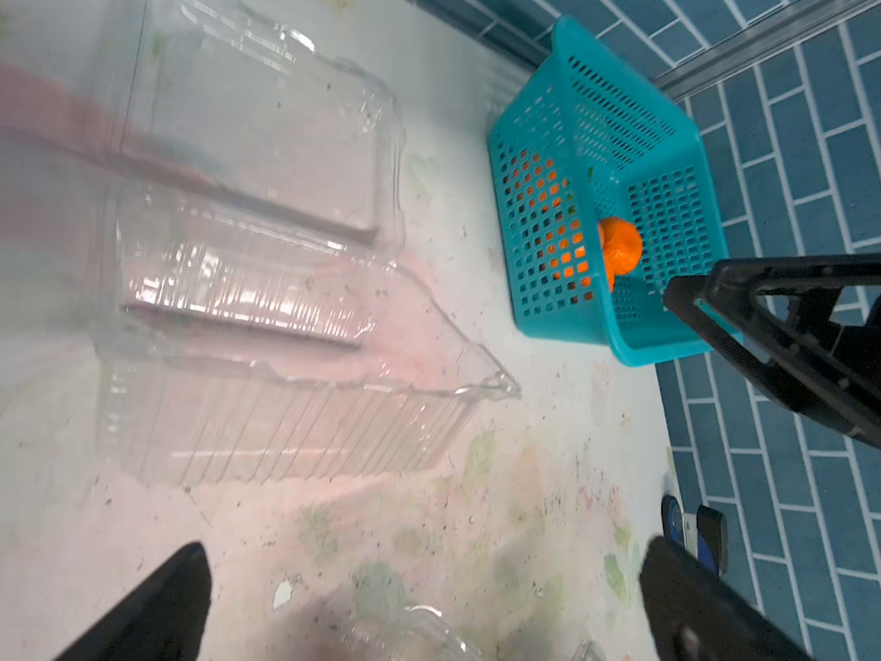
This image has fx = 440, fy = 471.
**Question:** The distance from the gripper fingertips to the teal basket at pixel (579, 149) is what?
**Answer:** 306 millimetres away.

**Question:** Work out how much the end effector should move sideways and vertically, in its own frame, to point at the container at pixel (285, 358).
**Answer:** You'd move 83 millimetres left and 60 millimetres down.

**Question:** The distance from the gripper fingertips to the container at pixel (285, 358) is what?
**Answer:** 185 millimetres away.

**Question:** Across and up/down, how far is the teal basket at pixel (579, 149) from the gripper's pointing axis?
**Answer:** Move 116 millimetres right and 28 millimetres up.

